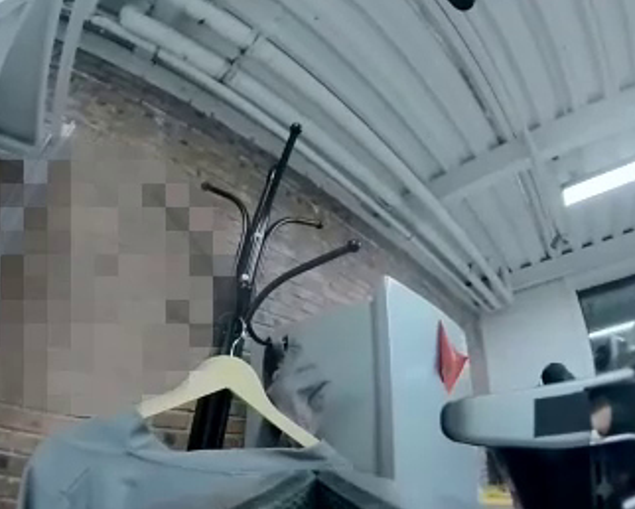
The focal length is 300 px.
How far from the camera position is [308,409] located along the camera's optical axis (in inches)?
18.65

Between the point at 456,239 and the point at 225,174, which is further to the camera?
the point at 456,239

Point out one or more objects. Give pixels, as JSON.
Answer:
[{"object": "sweater", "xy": [99, 456]}]

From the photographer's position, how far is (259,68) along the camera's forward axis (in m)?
1.26

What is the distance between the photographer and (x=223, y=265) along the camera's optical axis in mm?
1128

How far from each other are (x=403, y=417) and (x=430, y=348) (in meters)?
0.23

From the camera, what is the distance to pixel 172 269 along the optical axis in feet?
3.19

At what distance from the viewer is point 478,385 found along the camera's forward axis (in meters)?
2.57

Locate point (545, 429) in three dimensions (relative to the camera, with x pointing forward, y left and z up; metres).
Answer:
(0.118, -0.123, -0.086)

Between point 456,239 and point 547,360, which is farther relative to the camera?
point 547,360

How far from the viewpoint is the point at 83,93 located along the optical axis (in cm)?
98.7

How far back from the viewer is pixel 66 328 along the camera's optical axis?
662 mm

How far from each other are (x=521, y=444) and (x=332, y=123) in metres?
1.62

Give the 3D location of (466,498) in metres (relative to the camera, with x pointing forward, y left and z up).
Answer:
(0.576, -0.412, -0.626)

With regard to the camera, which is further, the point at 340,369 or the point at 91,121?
the point at 91,121

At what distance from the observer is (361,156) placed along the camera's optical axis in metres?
1.73

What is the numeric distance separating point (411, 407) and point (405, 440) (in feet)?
0.24

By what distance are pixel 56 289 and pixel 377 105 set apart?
181.7 cm
